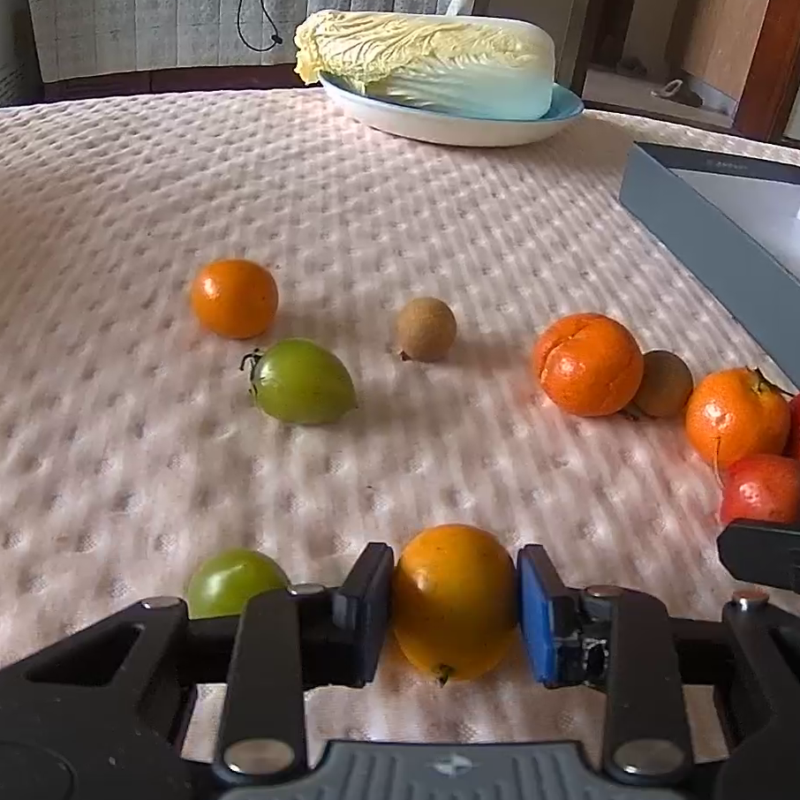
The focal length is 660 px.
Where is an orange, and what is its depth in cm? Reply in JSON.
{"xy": [587, 360], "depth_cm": 22.1}
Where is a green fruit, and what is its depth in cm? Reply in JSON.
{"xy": [303, 384], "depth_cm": 20.2}
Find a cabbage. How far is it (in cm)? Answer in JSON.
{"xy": [459, 65], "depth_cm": 42.4}
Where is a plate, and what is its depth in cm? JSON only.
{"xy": [420, 125], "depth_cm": 40.5}
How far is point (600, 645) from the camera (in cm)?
10.0
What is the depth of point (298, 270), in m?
0.285
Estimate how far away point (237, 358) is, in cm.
23.4
